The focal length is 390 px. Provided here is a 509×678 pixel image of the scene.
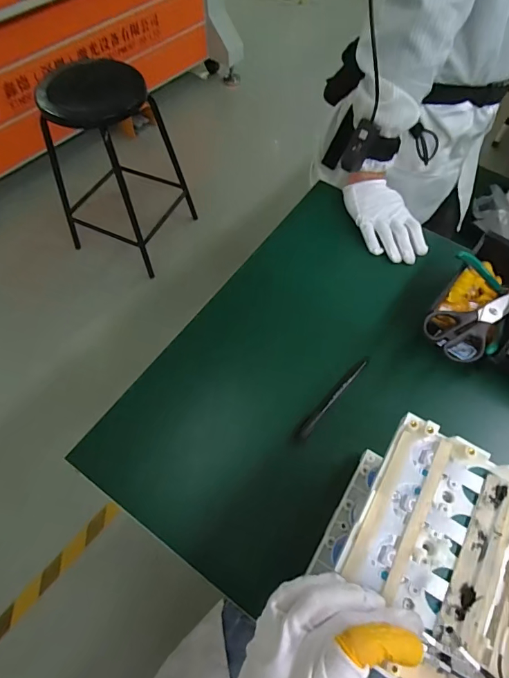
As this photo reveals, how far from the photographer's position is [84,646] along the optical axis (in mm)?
1034

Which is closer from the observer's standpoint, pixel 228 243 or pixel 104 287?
pixel 104 287

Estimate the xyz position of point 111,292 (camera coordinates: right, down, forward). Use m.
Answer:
(-0.567, -0.185, 1.554)

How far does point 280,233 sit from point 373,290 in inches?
7.04

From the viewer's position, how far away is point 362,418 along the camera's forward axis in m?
0.519

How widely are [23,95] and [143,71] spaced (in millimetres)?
676

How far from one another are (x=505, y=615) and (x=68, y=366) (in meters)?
1.444

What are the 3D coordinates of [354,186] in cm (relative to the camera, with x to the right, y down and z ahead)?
(16.8, -25.6, 65.7)

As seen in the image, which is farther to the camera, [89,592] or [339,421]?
[89,592]

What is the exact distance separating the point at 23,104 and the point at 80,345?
3.315 ft

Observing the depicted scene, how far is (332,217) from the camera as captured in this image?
66.3 cm

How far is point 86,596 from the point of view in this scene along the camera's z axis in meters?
1.080

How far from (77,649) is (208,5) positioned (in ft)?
9.287

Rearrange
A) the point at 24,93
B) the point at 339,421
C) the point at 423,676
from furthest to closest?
the point at 24,93 > the point at 339,421 > the point at 423,676

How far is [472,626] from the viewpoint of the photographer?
0.873 ft

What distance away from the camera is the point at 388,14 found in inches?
21.02

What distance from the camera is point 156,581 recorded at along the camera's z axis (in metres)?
1.084

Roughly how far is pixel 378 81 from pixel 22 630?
4.850ft

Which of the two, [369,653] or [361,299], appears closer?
[369,653]

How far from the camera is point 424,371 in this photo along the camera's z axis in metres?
0.537

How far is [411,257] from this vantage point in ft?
2.024

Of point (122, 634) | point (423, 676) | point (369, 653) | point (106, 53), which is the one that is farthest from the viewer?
point (106, 53)

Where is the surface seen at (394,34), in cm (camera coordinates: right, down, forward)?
(19.2, -41.8, 53.5)
